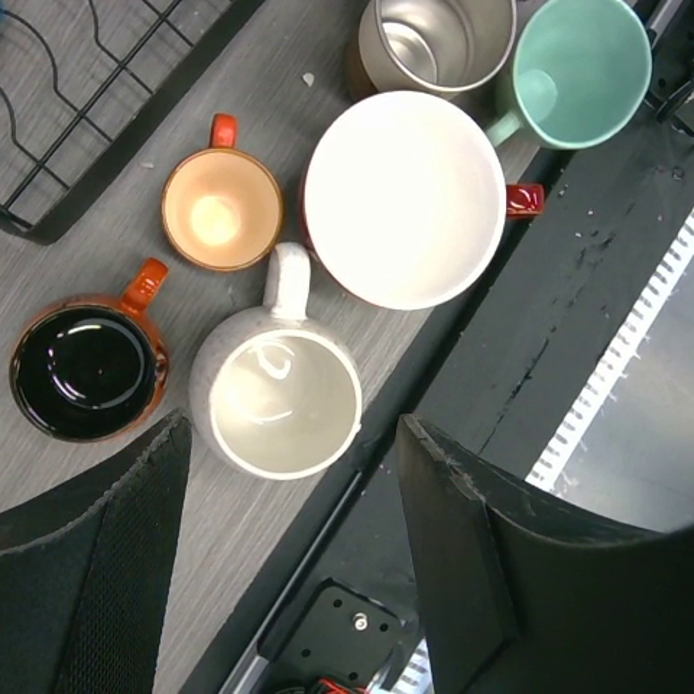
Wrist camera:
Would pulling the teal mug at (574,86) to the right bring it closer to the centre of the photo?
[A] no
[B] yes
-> A
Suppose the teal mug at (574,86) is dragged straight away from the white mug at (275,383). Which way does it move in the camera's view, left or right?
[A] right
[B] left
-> A
